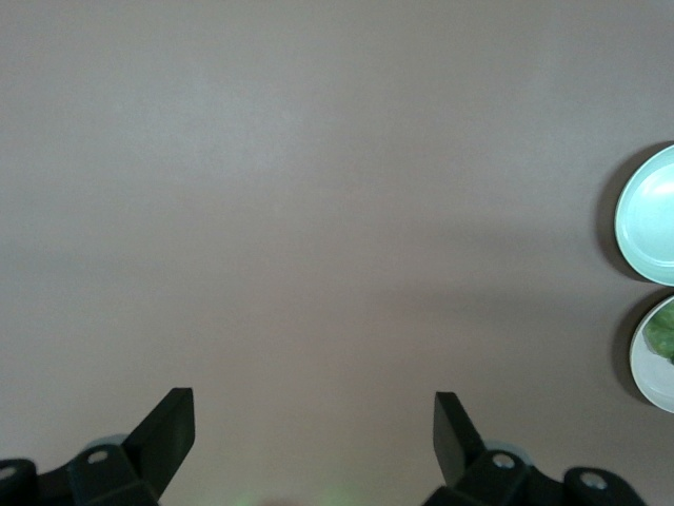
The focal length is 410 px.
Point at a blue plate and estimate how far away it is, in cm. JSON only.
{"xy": [645, 213], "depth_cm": 55.9}
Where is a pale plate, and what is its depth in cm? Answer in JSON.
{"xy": [651, 369], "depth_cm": 60.3}
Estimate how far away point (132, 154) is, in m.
0.577
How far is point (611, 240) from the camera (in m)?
0.577
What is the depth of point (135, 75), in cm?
55.5
